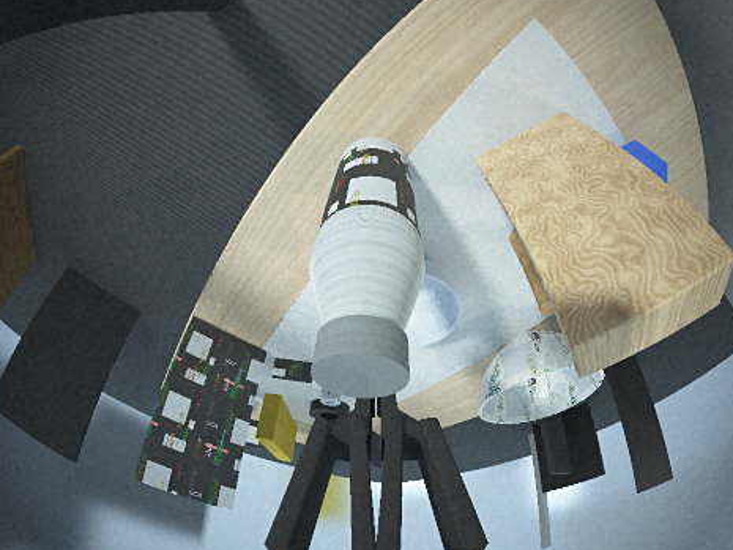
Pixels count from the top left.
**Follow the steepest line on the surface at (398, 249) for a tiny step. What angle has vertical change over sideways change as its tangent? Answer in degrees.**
71

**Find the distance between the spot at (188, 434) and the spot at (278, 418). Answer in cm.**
22

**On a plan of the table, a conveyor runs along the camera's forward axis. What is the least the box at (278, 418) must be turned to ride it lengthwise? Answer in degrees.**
0

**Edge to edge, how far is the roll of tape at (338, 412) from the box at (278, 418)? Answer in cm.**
5

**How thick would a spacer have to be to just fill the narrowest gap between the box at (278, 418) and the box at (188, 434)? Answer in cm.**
7

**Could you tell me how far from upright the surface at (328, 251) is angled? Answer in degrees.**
19

